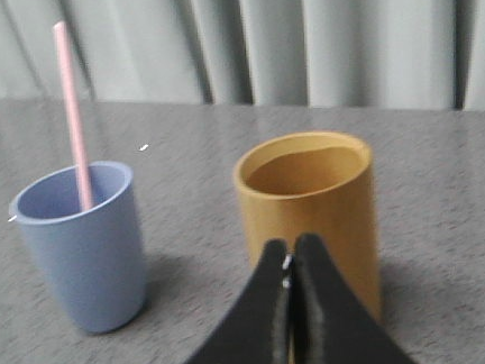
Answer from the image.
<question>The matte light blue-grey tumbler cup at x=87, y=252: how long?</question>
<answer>120 mm</answer>
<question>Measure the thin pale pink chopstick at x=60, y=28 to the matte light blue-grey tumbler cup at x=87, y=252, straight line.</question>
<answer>165 mm</answer>
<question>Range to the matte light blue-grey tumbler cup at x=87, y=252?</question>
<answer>359 mm</answer>
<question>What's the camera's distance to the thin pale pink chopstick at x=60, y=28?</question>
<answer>408 mm</answer>
